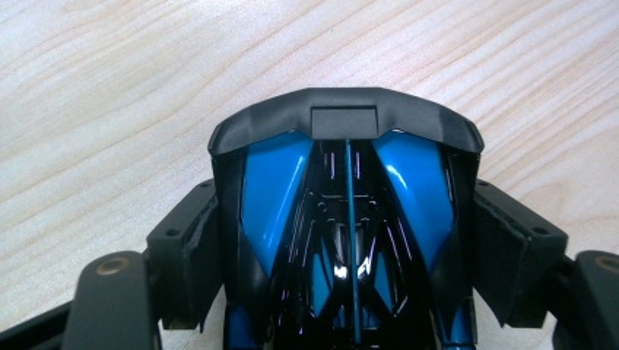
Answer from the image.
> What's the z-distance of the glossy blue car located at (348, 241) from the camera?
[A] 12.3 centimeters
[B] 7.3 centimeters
B
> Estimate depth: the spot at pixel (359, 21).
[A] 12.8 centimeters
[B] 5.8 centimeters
A
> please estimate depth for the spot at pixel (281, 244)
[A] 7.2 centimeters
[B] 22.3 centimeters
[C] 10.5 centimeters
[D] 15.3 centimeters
A
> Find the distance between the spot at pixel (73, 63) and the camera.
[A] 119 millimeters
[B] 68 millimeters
A
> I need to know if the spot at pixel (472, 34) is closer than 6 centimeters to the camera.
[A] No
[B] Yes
A
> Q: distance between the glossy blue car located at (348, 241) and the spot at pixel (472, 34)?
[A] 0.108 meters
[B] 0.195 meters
A
